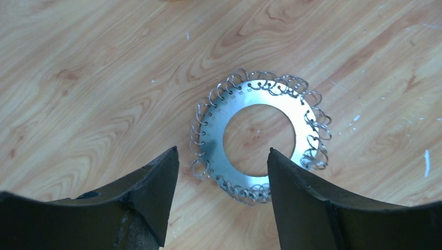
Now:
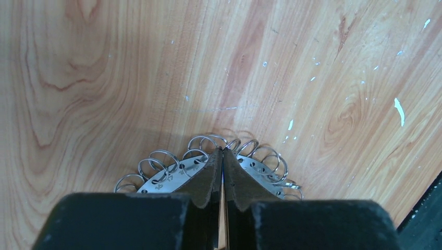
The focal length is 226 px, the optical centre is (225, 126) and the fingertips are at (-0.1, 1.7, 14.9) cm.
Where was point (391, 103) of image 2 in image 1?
[423, 152]
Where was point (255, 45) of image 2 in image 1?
[364, 58]
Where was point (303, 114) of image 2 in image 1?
[367, 116]
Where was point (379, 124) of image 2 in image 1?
[410, 162]
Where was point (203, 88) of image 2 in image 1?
[327, 61]
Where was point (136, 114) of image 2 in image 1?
[289, 51]
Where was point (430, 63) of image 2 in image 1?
out of view
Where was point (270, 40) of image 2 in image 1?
[372, 61]
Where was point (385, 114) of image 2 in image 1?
[417, 157]
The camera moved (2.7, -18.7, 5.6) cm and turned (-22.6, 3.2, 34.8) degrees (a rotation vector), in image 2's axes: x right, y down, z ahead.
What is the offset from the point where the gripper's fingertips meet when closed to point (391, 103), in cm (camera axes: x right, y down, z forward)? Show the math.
Same point in image 1: (423, 152)
Lens distortion: small
With the camera's turn undone = (423, 152) rotated by (22.6, -3.2, -34.8) degrees = (378, -61)
Parallax in y = -61 - 103 = -164 px
Pixels from centre = -61 - 126 = -187 px
Depth = (focal length * move down - pixels from centre * move ahead) / parallax = (226 * (-18.7) - (-187) * 5.6) / (-164) = (-4226.2 - (-1047.2)) / (-164) = -3179 / (-164) = 19.4 cm
Right of the camera ≈ 14.5 cm
Down from the camera ≈ -2.0 cm
Offset = (right, down, depth) - fingertips = (14.5, -2.0, 19.4) - (-0.1, 1.7, 14.9) = (14.6, -3.7, 4.5) cm
Is that point where the fingertips would close? no
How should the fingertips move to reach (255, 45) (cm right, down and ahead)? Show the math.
Same point in image 1: (364, 58)
Lens distortion: small
With the camera's turn undone = (364, 58) rotated by (22.6, -3.2, -34.8) degrees = (277, -143)
Parallax in y = -143 - 45 = -188 px
Pixels from centre = -143 - 126 = -269 px
Depth = (focal length * move down - pixels from centre * move ahead) / parallax = (226 * (-18.7) - (-269) * 5.6) / (-188) = (-4226.2 - (-1506.4)) / (-188) = -2719.8 / (-188) = 14.5 cm
Right of the camera = (x - centre x) * depth / focal length = (255 - 225) * 14.5 / 226 = 1.9 cm
Down from the camera = (y - centre y) * depth / focal length = (45 - 126) * 14.5 / 226 = -5.2 cm
Offset = (right, down, depth) - fingertips = (1.9, -5.2, 14.5) - (-0.1, 1.7, 14.9) = (2.0, -6.9, -0.4) cm
Is that point where the fingertips would close? no
